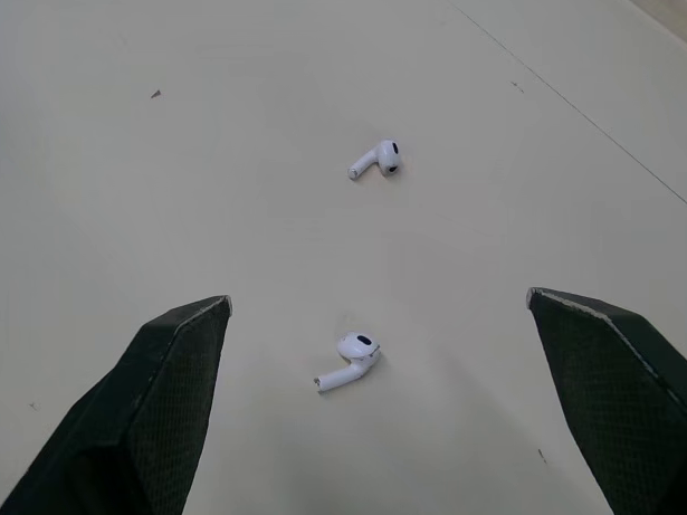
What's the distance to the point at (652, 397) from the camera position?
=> It's about 6 centimeters away.
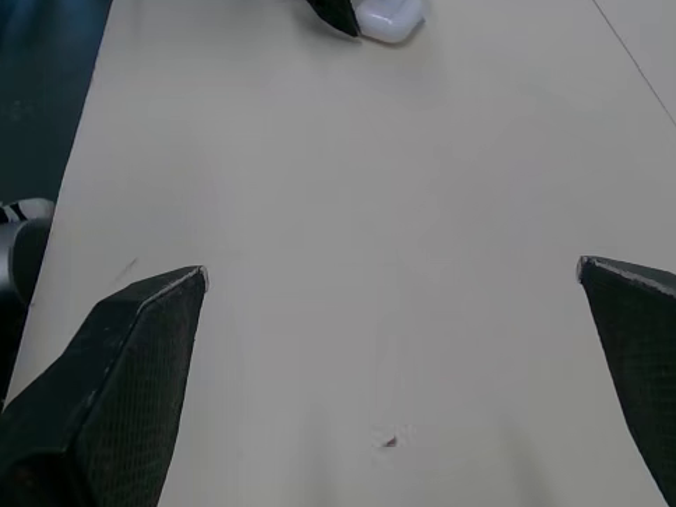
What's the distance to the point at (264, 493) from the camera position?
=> It's about 22 centimeters away.
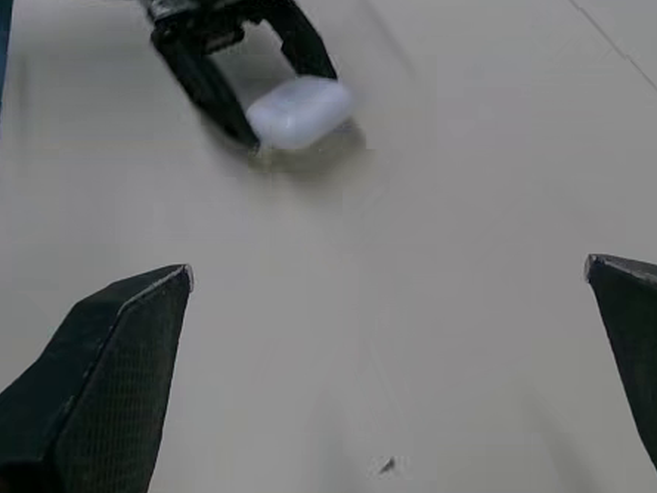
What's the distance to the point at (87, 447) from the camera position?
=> It's about 6 centimeters away.
